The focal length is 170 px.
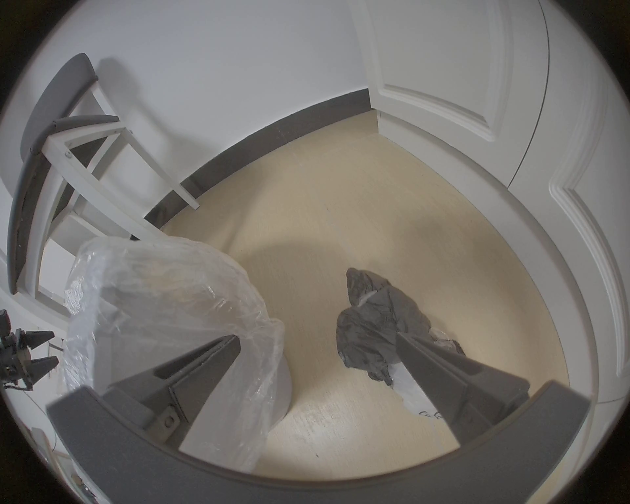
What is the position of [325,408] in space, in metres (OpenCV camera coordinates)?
(0.015, 0.213, 0.182)

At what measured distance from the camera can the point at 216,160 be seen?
0.526 m

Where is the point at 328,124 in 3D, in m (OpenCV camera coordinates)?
(0.053, -0.488, 0.557)

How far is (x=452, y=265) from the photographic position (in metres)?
0.219

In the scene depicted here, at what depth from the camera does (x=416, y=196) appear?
0.978ft

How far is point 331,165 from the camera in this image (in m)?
0.420

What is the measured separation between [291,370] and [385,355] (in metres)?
0.171

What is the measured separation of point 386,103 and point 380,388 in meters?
0.554

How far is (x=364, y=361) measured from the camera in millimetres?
111

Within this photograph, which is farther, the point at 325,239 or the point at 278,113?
the point at 278,113

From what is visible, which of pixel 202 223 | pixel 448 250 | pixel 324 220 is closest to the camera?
pixel 448 250

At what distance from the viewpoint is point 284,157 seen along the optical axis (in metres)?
0.523

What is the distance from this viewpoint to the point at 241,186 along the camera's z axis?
0.516 m

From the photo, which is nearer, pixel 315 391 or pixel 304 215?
pixel 315 391

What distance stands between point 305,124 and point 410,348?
2.289ft

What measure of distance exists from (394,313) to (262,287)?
9.49 inches

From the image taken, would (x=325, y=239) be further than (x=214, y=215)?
No

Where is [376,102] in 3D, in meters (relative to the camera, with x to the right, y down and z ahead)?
(0.159, -0.385, 0.336)

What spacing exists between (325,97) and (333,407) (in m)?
0.810

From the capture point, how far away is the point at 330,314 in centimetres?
24.7

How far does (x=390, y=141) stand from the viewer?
0.407 m

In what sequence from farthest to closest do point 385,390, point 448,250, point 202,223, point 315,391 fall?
1. point 202,223
2. point 448,250
3. point 315,391
4. point 385,390

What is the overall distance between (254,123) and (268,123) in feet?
0.169
